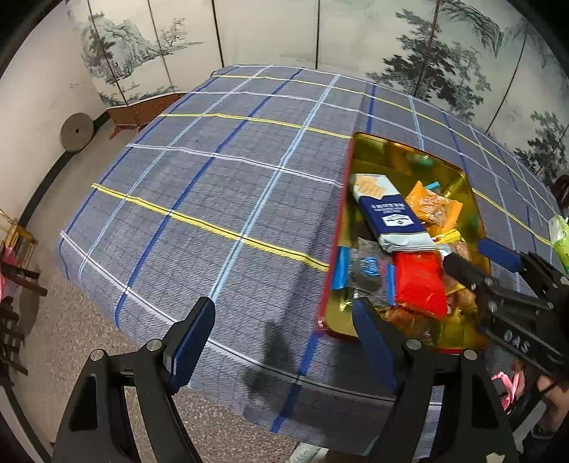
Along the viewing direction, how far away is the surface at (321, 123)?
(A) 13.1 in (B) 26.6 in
A
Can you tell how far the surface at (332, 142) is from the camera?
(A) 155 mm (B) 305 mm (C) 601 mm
B
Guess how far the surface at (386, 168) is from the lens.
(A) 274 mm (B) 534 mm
A
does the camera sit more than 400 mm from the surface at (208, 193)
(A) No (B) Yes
A
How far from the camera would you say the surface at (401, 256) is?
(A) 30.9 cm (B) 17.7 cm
B
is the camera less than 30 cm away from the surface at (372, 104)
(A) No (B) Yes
A
